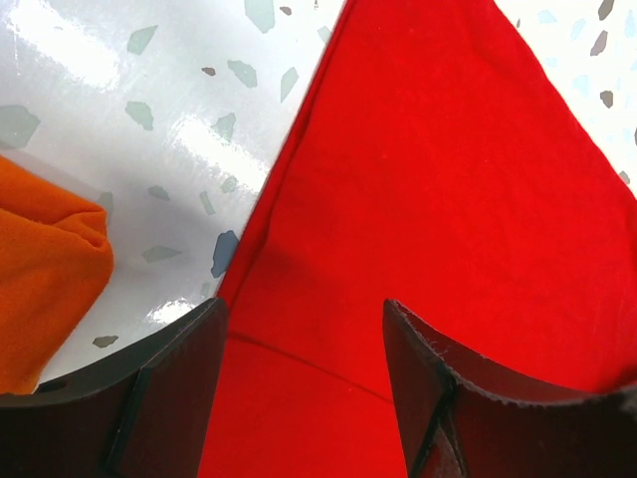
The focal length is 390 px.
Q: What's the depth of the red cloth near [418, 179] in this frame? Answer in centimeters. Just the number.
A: 21.3
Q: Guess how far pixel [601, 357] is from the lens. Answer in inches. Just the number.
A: 14.5
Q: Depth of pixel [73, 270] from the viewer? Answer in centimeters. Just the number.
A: 11.8
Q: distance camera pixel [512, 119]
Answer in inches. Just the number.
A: 9.3
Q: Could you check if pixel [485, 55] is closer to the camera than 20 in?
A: yes
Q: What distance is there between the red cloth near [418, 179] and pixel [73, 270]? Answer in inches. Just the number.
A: 6.5
